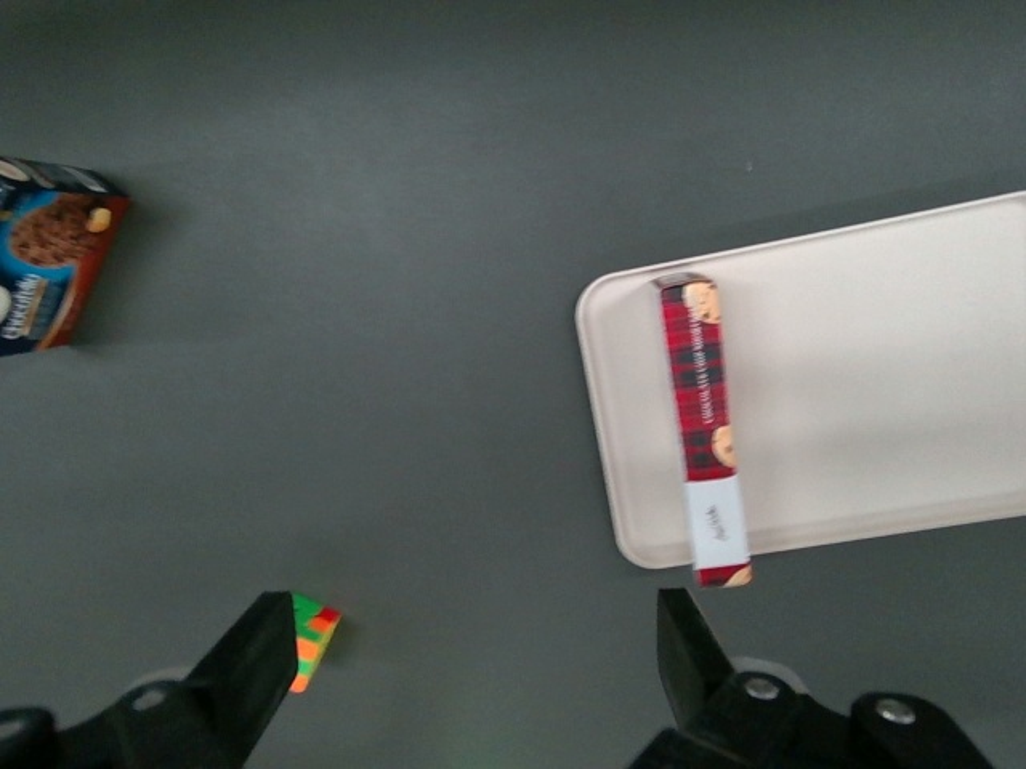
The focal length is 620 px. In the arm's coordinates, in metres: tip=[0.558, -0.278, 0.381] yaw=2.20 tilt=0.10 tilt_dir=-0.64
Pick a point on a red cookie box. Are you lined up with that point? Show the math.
Red cookie box: at (702, 425)
Where the gripper would land: (543, 367)
Offset right in the picture ≈ 0.119 m
Offset up in the picture ≈ -0.029 m
Picture right, in the arm's axes = (cos(yaw), sin(yaw)) = (cos(2.20), sin(2.20)) = (-0.589, 0.808)
Picture up, in the arm's axes = (-sin(yaw), cos(yaw)) = (-0.808, -0.589)
Move = offset right × picture right + offset up × picture up = 0.119 × (-0.589, 0.808) + (-0.029) × (-0.808, -0.589) = (-0.047, 0.113) m
Goal = tip + move = (0.558, -0.278) + (-0.047, 0.113) = (0.511, -0.165) m
Distance to move = √((-0.047)² + 0.113²) = 0.122 m
Lined up (within 0.02 m)? 0.122 ≥ 0.02, so no
